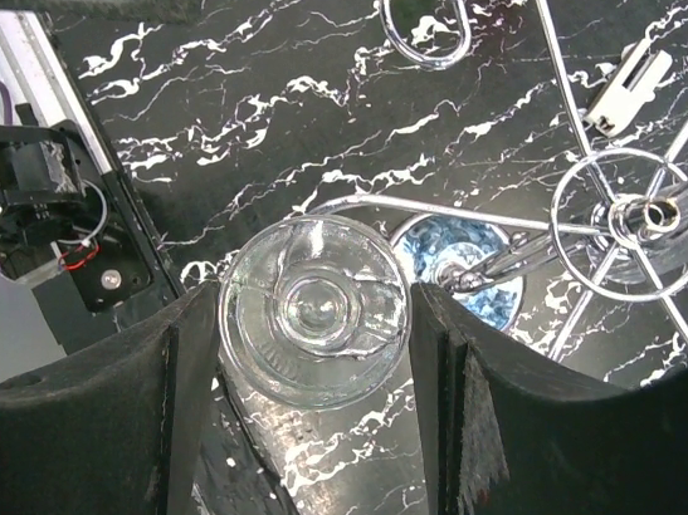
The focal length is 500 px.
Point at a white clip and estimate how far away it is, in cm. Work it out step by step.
Location: (640, 72)
Opposite edges: (603, 132), (650, 55)
Size in the image = sqrt((650 - 603)^2 + (132 - 55)^2) = 90 px
Actual size ≈ 9.3 cm
Distance from the camera = focal length * actual size / size in the image = 500 * 9.3 / 90 = 51.7 cm
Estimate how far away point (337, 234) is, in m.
0.146
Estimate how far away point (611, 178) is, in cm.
50.9
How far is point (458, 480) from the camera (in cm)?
9.1
